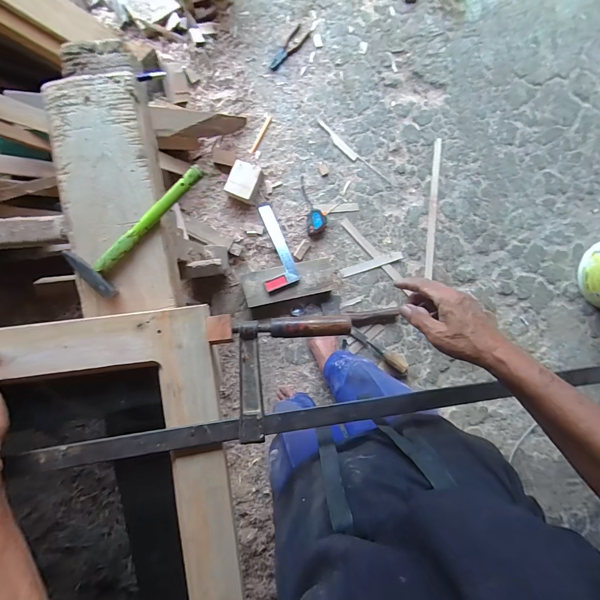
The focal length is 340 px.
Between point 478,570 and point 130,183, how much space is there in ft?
1.942

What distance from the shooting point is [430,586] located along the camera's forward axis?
23.6 centimetres

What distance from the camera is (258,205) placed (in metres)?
1.205

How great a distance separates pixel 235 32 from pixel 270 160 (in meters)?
0.450

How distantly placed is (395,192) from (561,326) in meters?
0.799

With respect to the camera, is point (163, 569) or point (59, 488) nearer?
point (163, 569)

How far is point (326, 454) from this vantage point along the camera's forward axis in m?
0.464

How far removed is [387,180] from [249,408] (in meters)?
1.050

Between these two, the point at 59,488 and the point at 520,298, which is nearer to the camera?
the point at 59,488

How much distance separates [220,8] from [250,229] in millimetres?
745

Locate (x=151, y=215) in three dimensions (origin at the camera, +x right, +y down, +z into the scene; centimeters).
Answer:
(-22.2, -12.7, 50.8)

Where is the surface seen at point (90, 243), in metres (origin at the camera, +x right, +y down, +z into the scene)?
(-0.318, -0.086, 0.517)

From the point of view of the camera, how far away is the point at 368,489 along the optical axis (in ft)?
1.212

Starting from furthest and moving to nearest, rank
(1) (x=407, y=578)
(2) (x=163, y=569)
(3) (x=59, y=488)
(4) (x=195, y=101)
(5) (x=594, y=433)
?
(4) (x=195, y=101), (3) (x=59, y=488), (2) (x=163, y=569), (5) (x=594, y=433), (1) (x=407, y=578)

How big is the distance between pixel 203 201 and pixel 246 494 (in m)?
1.011

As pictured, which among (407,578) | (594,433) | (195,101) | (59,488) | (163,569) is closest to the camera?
(407,578)

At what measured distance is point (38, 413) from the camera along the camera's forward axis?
0.994 m

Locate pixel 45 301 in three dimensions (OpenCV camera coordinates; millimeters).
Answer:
(-780, 4, 1040)

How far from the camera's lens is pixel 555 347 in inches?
50.36

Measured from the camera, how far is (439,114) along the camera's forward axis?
48.49 inches

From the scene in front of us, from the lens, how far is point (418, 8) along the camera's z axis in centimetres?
120.7

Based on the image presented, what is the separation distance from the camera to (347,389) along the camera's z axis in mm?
771

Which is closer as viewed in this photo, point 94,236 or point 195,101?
point 94,236
